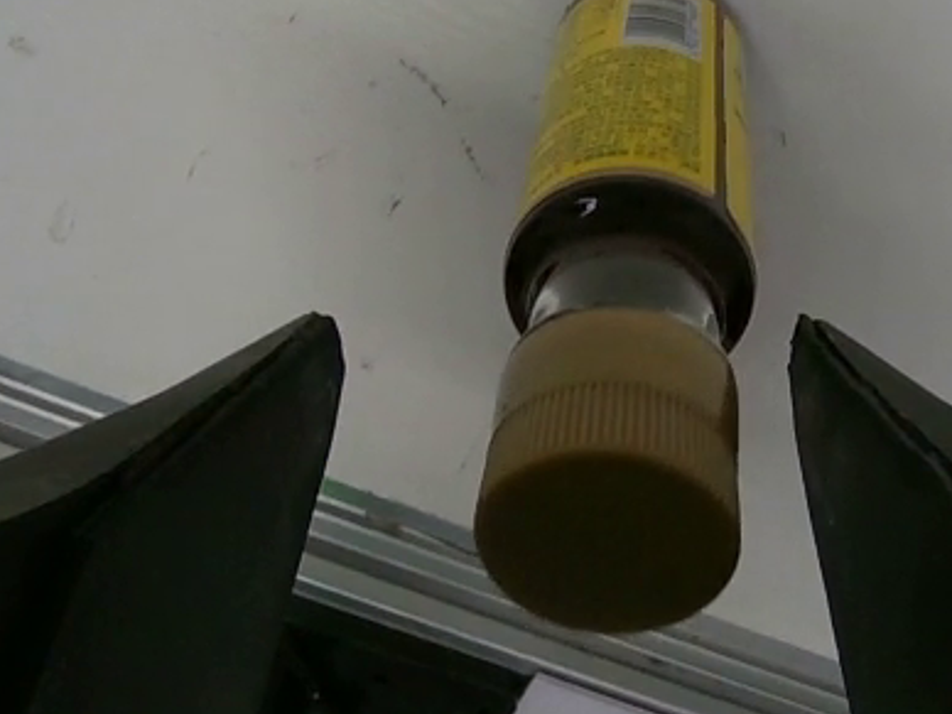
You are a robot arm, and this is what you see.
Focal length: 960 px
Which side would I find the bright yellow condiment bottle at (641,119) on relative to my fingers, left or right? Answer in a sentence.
The lateral correction needed for the bright yellow condiment bottle at (641,119) is to the right.
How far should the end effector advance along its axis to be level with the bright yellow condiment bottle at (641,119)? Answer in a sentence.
Projected onto the approach axis, the distance from the fingertips to the bright yellow condiment bottle at (641,119) comes to 0.026 m.
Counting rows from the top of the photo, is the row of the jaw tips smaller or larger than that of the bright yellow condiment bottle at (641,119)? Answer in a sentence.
The row number is larger for the jaw tips.
